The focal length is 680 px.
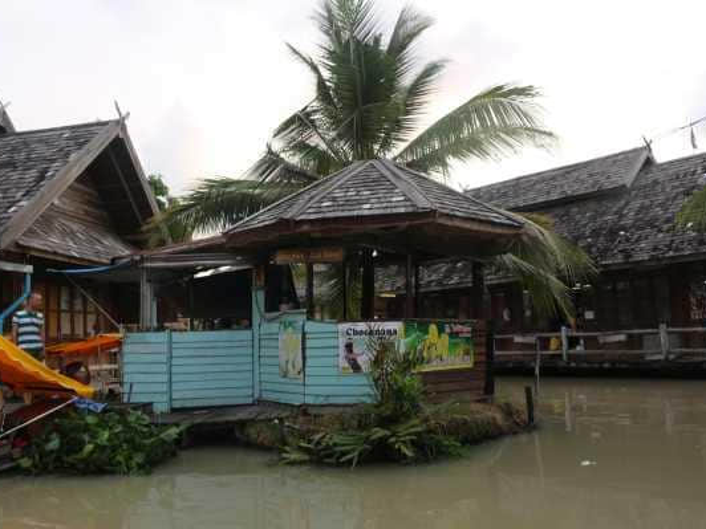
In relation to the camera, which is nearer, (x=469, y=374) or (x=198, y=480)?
(x=198, y=480)

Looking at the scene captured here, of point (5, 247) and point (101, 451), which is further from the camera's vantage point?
point (5, 247)

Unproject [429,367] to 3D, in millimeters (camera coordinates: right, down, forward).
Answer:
(1003, 1359, 8914)

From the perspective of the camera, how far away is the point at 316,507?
611 cm

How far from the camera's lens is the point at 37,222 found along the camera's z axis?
12225 mm

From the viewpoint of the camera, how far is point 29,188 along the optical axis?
38.5ft

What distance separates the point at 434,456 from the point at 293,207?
143 inches

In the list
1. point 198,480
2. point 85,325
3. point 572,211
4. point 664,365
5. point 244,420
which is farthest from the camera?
point 572,211

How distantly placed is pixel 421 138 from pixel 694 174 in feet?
30.8

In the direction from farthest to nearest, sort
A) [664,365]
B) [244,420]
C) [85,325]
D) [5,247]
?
[664,365] > [85,325] > [5,247] > [244,420]

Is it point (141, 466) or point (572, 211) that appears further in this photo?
point (572, 211)

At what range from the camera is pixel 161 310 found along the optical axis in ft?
49.5

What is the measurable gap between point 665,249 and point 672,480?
10.8 meters

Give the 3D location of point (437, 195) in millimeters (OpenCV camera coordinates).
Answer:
(1157, -947, 9311)

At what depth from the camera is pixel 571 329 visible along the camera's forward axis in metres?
18.7

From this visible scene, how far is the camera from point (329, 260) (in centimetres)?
899

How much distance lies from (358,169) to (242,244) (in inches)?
86.9

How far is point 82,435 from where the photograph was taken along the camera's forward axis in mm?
7681

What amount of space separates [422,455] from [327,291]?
739 centimetres

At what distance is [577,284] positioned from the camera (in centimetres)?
1842

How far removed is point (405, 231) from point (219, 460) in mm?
3838

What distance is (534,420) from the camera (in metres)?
9.83

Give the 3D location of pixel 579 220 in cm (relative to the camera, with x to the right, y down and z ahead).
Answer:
(668, -129, 1999)
